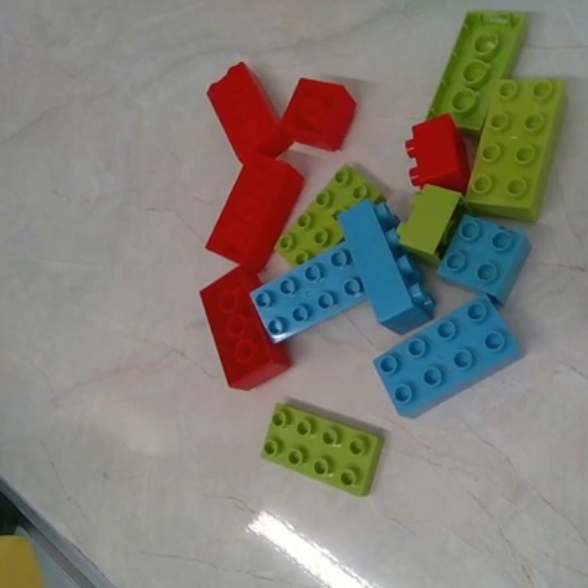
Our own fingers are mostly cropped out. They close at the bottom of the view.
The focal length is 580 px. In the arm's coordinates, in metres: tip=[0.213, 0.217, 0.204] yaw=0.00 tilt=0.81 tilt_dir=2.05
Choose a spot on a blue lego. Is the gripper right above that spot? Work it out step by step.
Blue lego: at (471, 344)
Going straight down, the gripper lands at: (510, 512)
Offset right in the image ~ -0.008 m
Offset up in the image ~ 0.075 m
Image right, in the arm's axes = (cos(yaw), sin(yaw)) = (cos(0.00), sin(0.00)) = (1.000, 0.000)
Image up, in the arm's axes = (-sin(yaw), cos(yaw)) = (0.000, 1.000)
Move = offset right * image right + offset up * image up = -0.008 * (1.000, 0.000) + 0.075 * (0.000, 1.000) = (-0.008, 0.075) m
New position = tip + move = (0.213, 0.217) + (-0.008, 0.075) = (0.205, 0.292) m
Distance to move = sqrt((-0.008)**2 + 0.075**2) = 0.075 m
Lined up (within 0.02 m)? 0.075 >= 0.02, so no
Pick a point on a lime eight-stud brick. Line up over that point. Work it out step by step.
Lime eight-stud brick: at (327, 450)
Going straight down, the gripper lands at: (510, 512)
Offset right in the image ~ -0.088 m
Offset up in the image ~ 0.031 m
Image right, in the arm's axes = (cos(yaw), sin(yaw)) = (cos(0.00), sin(0.00)) = (1.000, 0.000)
Image up, in the arm's axes = (-sin(yaw), cos(yaw)) = (0.000, 1.000)
Move = offset right * image right + offset up * image up = -0.088 * (1.000, 0.000) + 0.031 * (0.000, 1.000) = (-0.088, 0.031) m
New position = tip + move = (0.213, 0.217) + (-0.088, 0.031) = (0.125, 0.248) m
Distance to move = sqrt((-0.088)**2 + 0.031**2) = 0.093 m
Lined up before the move (within 0.02 m)? 0.093 >= 0.02, so no
